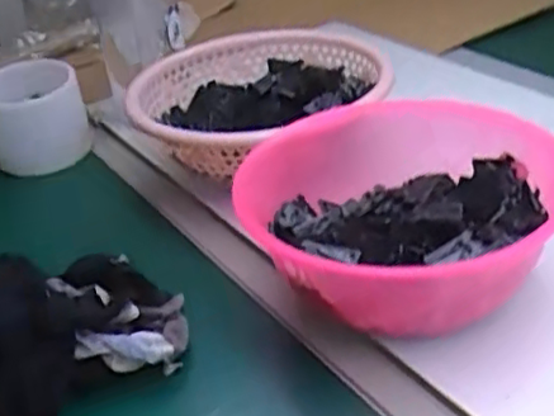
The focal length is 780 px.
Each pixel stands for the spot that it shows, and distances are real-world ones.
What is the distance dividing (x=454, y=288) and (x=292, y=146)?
0.545ft

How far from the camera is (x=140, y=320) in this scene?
0.459 metres

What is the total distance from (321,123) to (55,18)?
42.5cm

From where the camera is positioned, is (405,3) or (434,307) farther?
(405,3)

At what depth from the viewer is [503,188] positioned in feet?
1.553

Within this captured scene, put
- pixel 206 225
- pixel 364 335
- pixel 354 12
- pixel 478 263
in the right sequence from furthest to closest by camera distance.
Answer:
pixel 354 12
pixel 206 225
pixel 364 335
pixel 478 263

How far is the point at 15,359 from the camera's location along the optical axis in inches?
16.92

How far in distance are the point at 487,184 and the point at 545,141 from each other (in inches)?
1.70

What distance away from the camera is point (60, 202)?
0.664 m

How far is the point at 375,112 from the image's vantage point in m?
0.525

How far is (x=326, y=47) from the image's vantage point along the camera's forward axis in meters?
0.648

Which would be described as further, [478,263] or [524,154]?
[524,154]

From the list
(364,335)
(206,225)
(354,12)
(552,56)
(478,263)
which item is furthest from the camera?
(354,12)

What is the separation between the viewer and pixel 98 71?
0.865 meters

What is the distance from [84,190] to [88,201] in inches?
0.50

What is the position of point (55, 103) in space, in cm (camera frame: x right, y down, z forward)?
(-18.4, -8.7, 65.0)

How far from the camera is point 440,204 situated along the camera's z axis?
48.5cm

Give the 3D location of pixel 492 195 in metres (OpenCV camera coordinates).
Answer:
(0.131, -0.007, 0.475)

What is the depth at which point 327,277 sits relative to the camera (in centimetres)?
40.1

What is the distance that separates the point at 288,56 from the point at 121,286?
0.276m

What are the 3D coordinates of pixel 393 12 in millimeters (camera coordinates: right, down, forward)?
(169, -283, 1131)

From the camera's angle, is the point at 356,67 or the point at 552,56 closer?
the point at 356,67

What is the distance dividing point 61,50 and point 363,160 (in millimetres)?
426
